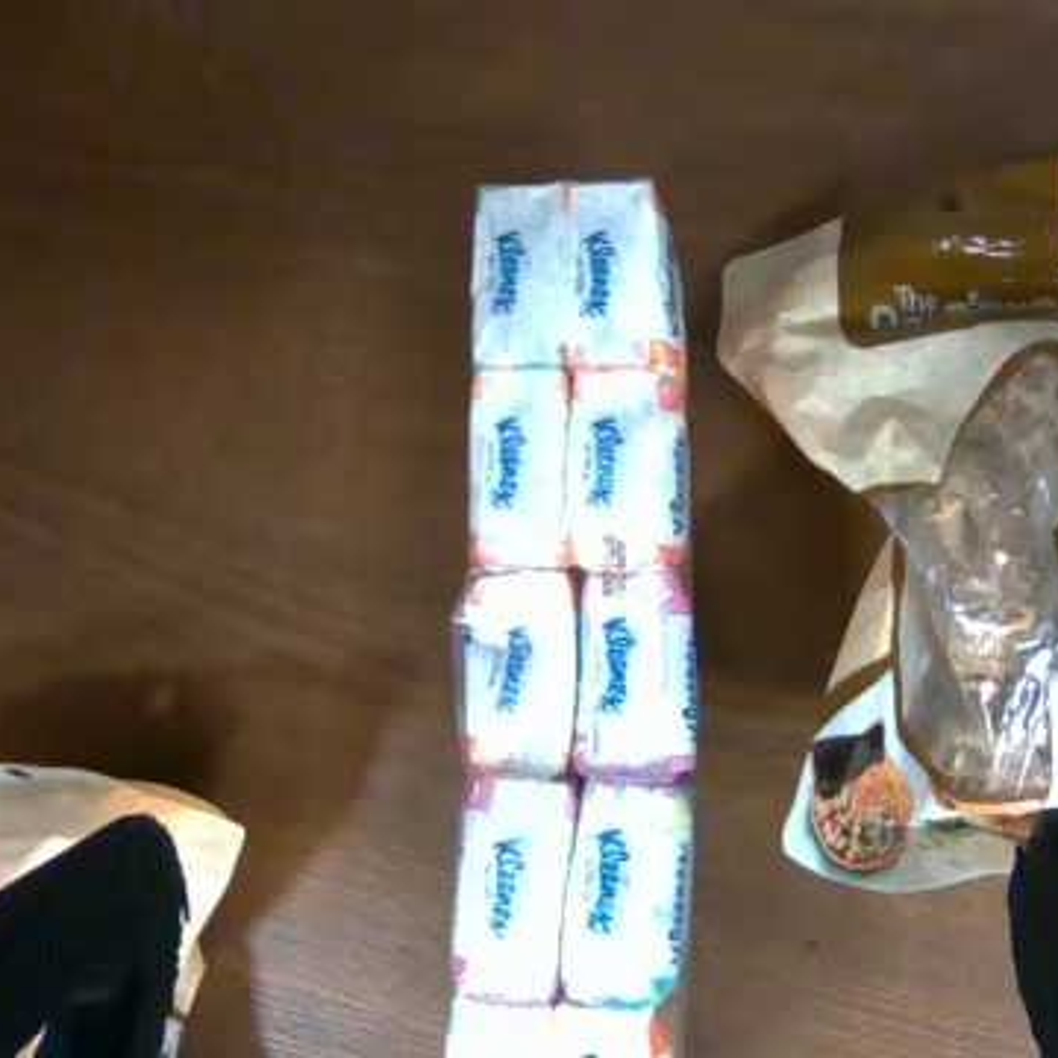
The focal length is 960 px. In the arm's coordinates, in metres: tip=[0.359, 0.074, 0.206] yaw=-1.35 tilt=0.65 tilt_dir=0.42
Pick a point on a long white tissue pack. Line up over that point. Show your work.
Long white tissue pack: at (565, 589)
Where the gripper would land: (723, 757)
Gap right in the image ≈ -0.037 m
Gap up in the image ≈ 0.045 m
Image right, in the arm's axes = (cos(yaw), sin(yaw)) = (cos(-1.35), sin(-1.35)) = (0.219, -0.976)
Image up, in the arm's axes = (-sin(yaw), cos(yaw)) = (0.976, 0.219)
Move = gap right × image right + gap up × image up = -0.037 × (0.219, -0.976) + 0.045 × (0.976, 0.219) = (0.036, 0.046) m
Target = tip + move = (0.359, 0.074) + (0.036, 0.046) = (0.395, 0.120) m
Length of the move = √(0.036² + 0.046²) = 0.058 m
Lined up before moving (within 0.02 m)? 0.058 ≥ 0.02, so no
